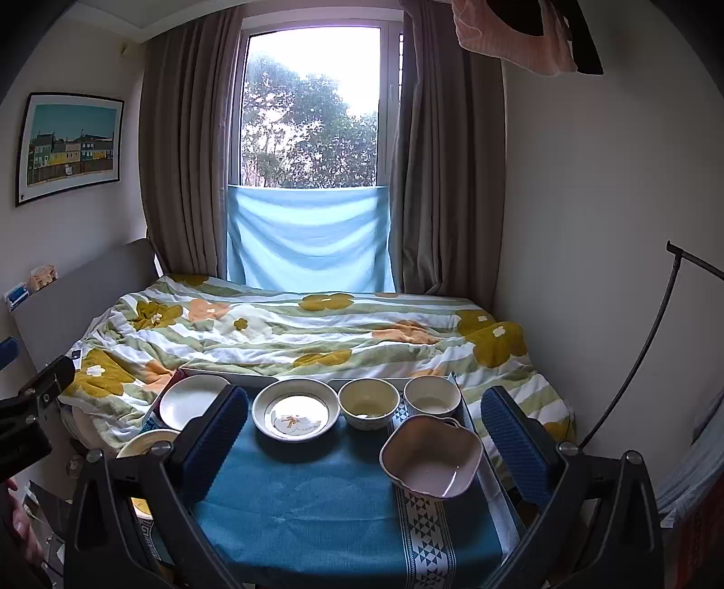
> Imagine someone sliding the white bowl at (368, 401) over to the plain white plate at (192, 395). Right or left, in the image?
Left.
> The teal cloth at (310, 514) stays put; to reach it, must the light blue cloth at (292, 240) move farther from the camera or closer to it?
Closer.
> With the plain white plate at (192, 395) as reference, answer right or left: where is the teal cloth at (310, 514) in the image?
Right.
